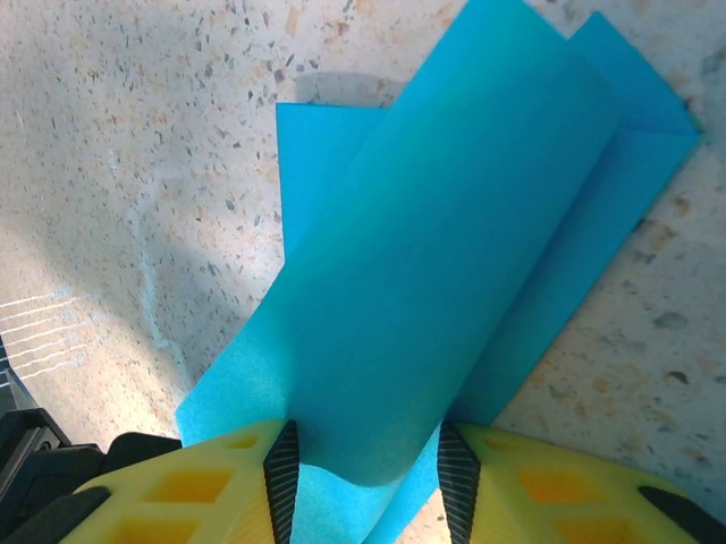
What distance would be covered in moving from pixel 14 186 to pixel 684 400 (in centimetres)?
37.1

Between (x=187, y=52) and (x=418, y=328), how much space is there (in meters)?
0.10

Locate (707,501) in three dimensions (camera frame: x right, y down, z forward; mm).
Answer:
(49, 32, 63)

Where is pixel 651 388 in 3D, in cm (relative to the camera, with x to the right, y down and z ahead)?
(4.2, 1.6, 6.4)

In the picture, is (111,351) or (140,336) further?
(111,351)

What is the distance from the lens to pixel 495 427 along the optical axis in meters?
0.08

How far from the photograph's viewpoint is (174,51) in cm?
12.4

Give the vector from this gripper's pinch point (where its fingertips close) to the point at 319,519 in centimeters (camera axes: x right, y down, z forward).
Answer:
(-1.3, 2.5, 1.6)

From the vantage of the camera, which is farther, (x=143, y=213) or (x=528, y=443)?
(x=143, y=213)

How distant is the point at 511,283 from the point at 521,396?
0.02 meters

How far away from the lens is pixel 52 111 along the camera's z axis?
0.669ft

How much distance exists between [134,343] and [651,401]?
21.4 centimetres

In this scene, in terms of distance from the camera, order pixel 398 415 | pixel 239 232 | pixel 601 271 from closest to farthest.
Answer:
pixel 601 271, pixel 398 415, pixel 239 232

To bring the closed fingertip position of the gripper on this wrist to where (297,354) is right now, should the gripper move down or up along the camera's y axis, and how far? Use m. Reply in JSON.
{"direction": "up", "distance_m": 0.019}

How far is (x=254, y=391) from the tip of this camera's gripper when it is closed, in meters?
0.03

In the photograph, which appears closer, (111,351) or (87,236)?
(87,236)

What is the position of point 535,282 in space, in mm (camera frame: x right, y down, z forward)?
(27, 1, 69)

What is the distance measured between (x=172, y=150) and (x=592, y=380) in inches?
5.15

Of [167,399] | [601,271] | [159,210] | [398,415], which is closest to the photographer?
[601,271]

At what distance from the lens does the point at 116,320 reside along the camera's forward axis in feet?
0.73

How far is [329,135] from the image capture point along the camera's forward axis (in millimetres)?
90

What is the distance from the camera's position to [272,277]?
4.72 inches

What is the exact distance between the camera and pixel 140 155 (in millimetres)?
155

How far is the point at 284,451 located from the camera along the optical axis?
0.08 metres

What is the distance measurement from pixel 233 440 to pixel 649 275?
0.07 meters

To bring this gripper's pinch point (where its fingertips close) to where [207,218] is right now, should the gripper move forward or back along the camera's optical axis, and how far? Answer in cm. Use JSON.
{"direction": "forward", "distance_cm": 4.3}

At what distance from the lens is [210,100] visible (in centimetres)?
11.8
